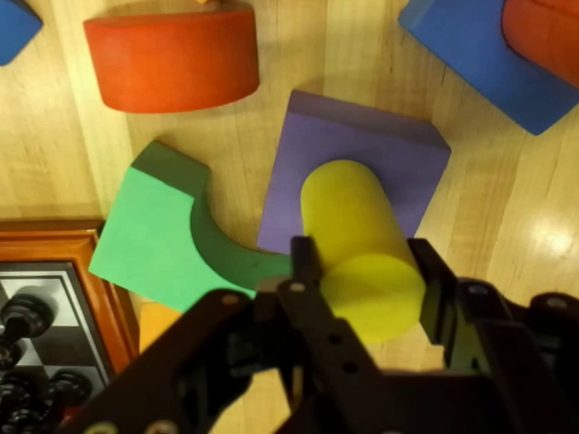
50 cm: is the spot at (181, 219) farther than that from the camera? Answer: no
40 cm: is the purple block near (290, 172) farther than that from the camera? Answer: no
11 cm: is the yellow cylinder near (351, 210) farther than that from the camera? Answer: yes
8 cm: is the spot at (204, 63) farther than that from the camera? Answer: yes
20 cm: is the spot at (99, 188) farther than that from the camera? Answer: yes
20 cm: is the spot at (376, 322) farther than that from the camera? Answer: no
